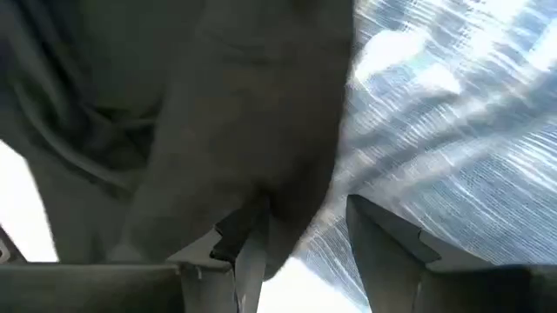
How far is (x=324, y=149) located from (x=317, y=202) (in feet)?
0.080

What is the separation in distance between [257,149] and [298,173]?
2.2 centimetres

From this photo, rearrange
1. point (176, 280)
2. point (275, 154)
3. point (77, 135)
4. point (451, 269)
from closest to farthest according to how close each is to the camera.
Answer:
point (176, 280) → point (451, 269) → point (275, 154) → point (77, 135)

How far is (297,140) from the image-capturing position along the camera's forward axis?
4.94 inches

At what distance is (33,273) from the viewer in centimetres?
3.4

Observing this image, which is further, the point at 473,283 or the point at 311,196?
the point at 311,196

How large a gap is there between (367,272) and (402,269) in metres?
0.022

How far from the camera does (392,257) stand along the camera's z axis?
0.232 feet

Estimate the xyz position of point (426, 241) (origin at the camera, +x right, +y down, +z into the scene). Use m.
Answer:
(0.035, 0.020, 0.069)

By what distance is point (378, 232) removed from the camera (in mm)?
78

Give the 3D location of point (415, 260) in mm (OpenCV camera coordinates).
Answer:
(29, 22, 61)

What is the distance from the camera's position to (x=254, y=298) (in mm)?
82

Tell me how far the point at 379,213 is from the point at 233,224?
0.043 metres

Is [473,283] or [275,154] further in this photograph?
[275,154]

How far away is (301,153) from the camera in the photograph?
12.6 centimetres

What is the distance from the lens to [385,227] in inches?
3.01

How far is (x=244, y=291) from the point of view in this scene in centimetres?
6.7

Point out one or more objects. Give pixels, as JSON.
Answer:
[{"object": "striped shirt", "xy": [452, 130]}]
